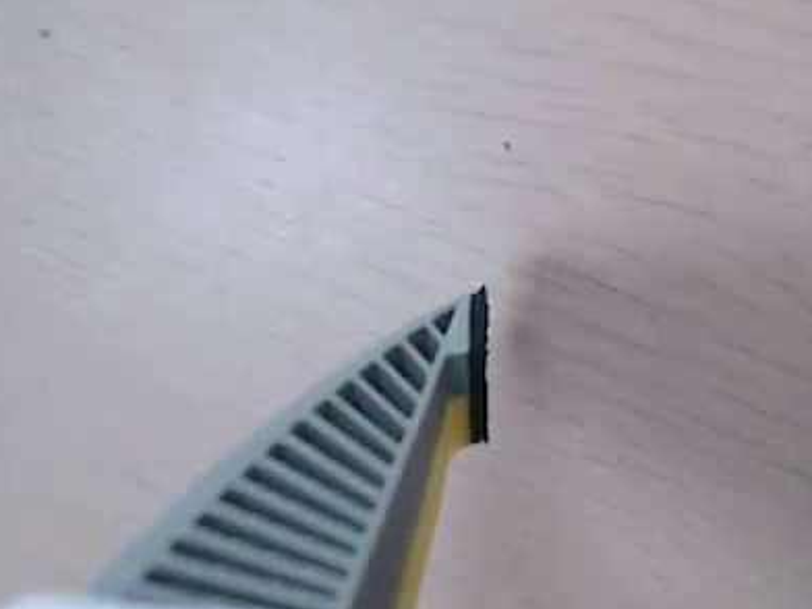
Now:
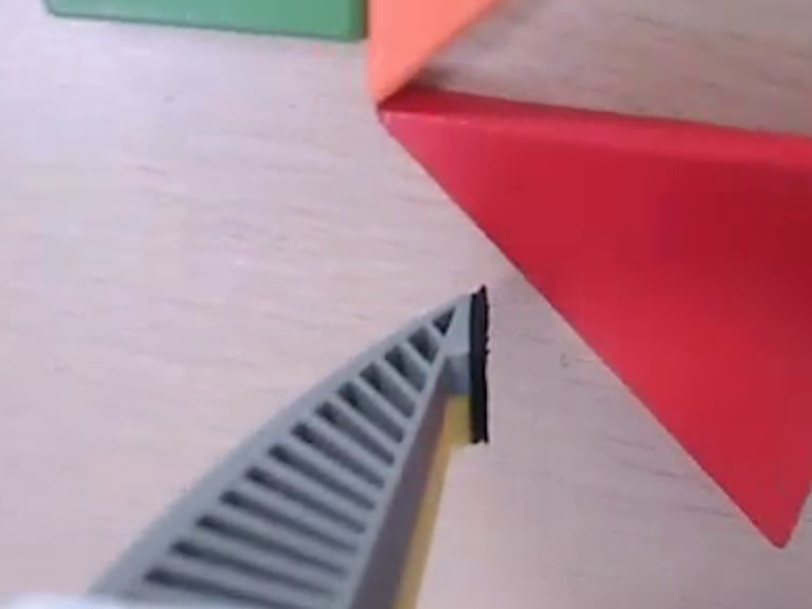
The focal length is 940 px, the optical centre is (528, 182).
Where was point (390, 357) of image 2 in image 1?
on the gripper
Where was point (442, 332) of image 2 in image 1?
on the gripper
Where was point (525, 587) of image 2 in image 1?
out of view
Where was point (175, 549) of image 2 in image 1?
on the gripper
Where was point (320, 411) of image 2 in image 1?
on the gripper
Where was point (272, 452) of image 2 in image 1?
on the gripper
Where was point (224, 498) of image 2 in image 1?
on the gripper
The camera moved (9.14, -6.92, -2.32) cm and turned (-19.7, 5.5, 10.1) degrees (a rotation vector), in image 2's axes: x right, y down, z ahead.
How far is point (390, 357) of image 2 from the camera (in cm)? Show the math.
Match in image 1: it moves with the camera, so can't triangulate
Depth by eye ≈ 11.0 cm
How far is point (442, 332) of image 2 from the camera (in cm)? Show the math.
Match in image 1: it moves with the camera, so can't triangulate
Depth by eye ≈ 11.8 cm
